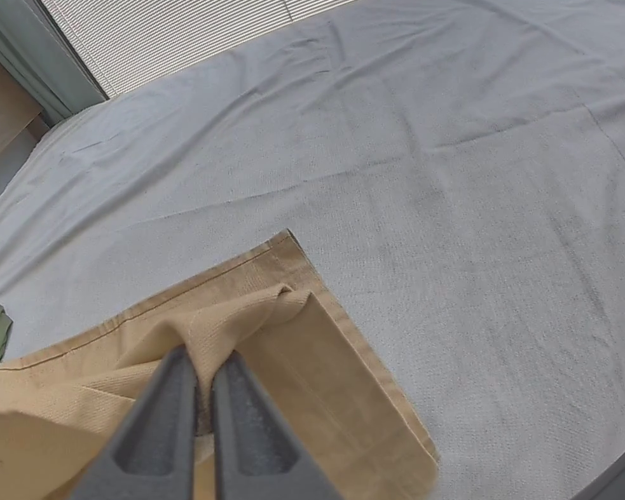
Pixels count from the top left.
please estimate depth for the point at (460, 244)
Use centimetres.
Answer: 29 centimetres
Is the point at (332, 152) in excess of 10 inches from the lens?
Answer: yes
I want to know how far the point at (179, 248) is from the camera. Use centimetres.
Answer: 38 centimetres
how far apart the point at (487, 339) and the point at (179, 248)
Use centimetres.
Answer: 32 centimetres
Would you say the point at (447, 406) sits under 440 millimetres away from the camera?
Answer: yes
